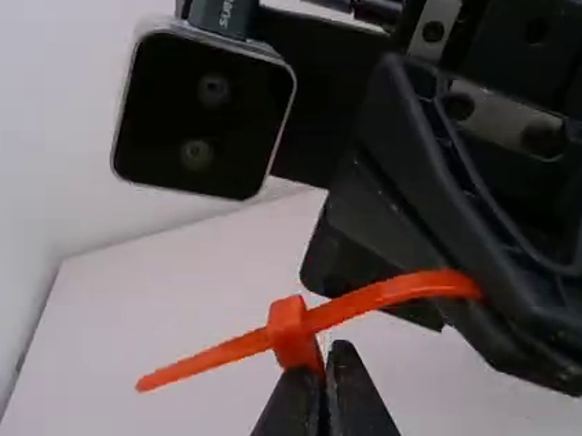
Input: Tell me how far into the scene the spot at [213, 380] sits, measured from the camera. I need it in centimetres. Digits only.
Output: 60.8
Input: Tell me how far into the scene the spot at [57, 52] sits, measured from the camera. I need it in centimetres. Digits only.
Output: 79.2
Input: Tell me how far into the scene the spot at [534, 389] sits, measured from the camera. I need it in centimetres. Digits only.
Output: 49.7
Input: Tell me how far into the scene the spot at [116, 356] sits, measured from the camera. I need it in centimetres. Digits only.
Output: 68.4
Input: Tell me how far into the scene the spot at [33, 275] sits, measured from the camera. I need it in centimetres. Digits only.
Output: 85.5
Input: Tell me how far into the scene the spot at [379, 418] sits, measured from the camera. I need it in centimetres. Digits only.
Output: 6.8
